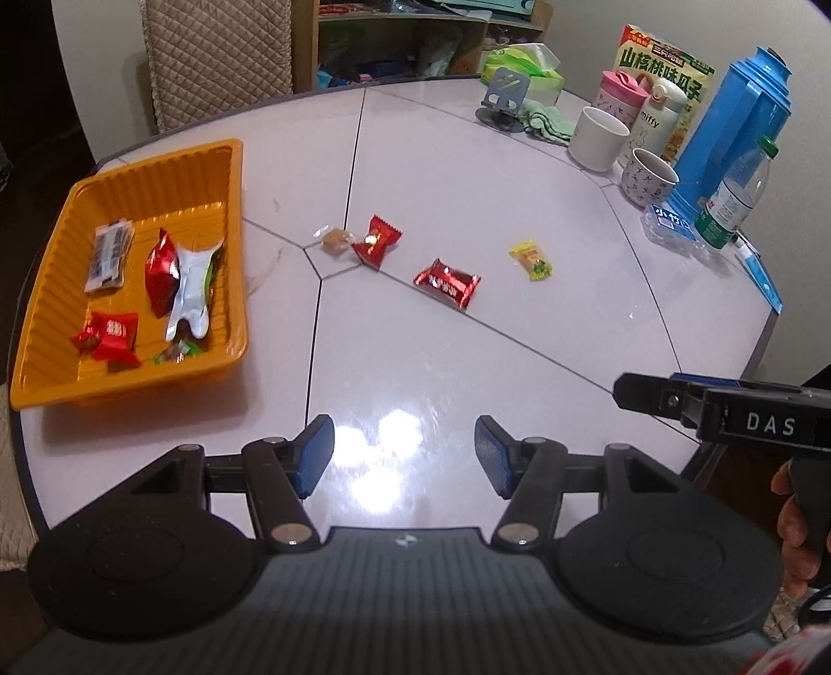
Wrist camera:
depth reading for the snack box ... 0.48m
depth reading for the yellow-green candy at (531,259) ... 0.38m
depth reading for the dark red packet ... 0.35m
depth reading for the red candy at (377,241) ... 0.36m
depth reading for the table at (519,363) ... 0.33m
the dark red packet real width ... 0.03m
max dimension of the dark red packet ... 0.05m
